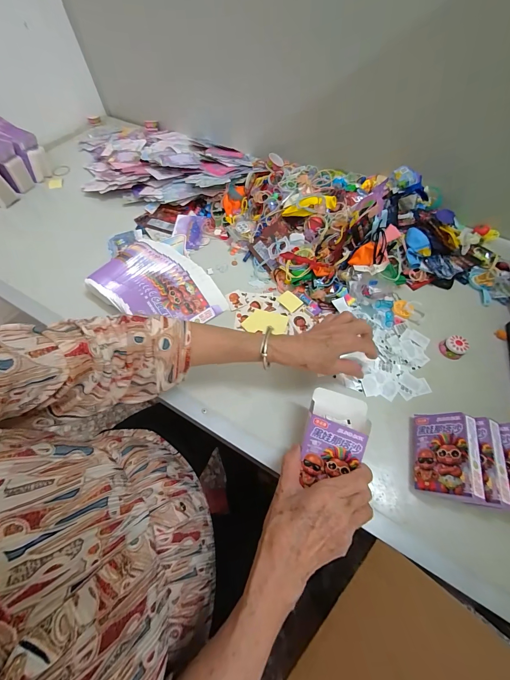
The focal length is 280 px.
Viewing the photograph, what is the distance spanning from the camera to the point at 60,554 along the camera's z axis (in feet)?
0.677

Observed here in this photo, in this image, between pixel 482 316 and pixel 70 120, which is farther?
pixel 70 120

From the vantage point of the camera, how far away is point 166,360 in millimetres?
324

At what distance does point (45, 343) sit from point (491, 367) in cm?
61.9

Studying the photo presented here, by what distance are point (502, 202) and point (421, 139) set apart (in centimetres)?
22.2

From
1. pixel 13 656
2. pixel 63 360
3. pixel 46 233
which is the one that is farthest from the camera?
pixel 46 233

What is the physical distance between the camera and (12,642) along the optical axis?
15.7 centimetres

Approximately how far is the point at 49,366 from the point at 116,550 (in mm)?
173

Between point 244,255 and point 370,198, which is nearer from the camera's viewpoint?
point 370,198

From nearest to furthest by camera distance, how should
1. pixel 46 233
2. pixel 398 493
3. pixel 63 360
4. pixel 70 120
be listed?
pixel 63 360 < pixel 398 493 < pixel 46 233 < pixel 70 120

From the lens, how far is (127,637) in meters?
0.220

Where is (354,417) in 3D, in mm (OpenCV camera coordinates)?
(117, 91, 332)

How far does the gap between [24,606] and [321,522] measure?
220 mm

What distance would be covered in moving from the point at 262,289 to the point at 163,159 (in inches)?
15.65

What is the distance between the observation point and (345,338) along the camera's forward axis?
0.346 m

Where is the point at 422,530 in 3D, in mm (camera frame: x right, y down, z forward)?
(195, 221, 331)

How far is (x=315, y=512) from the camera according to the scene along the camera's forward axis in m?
0.267

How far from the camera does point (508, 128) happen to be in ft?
1.611

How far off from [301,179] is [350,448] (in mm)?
500

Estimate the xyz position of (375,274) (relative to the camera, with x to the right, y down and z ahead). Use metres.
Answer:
(0.202, -0.111, 0.459)

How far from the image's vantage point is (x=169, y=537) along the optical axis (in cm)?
33.9

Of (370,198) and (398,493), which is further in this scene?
(370,198)

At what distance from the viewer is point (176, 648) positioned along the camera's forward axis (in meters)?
0.313
